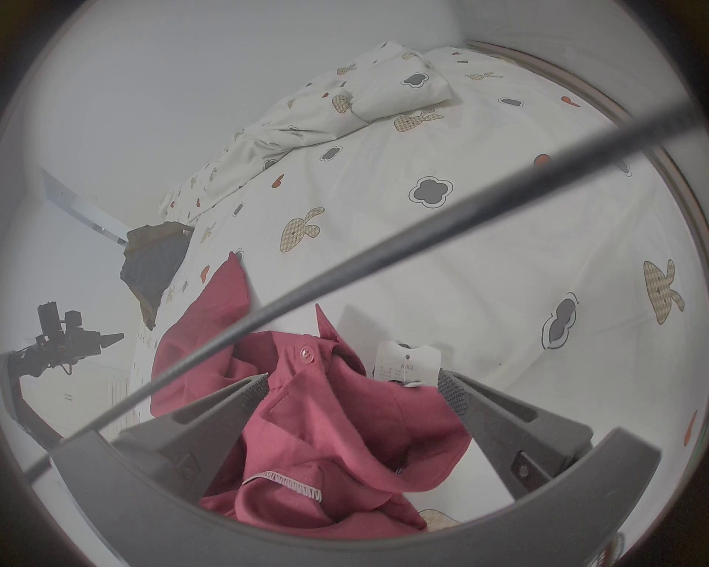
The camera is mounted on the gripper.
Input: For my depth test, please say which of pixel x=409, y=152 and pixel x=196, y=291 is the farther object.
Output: Pixel x=196, y=291.
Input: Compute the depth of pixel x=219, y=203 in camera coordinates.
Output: Around 0.566 m.
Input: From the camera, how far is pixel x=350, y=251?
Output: Around 0.203 m.
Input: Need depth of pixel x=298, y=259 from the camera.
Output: Around 0.238 m.
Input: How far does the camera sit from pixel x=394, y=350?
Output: Around 0.144 m.
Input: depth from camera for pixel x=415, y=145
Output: Around 0.225 m.
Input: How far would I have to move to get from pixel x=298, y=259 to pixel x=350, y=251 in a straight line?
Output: Around 0.076 m.
